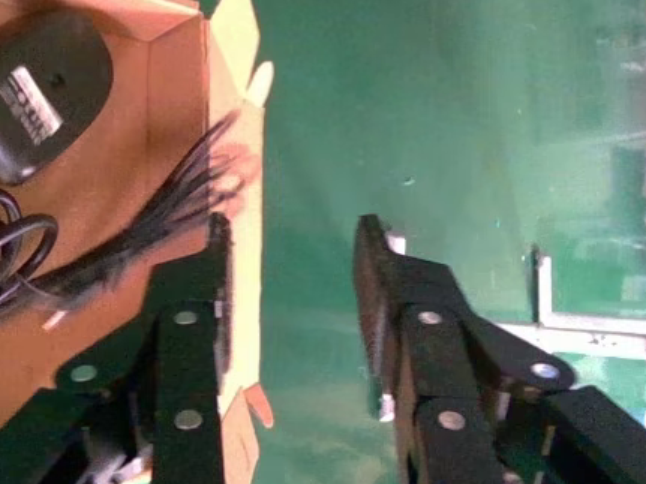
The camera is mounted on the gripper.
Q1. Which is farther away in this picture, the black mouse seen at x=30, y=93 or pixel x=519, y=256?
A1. Pixel x=519, y=256

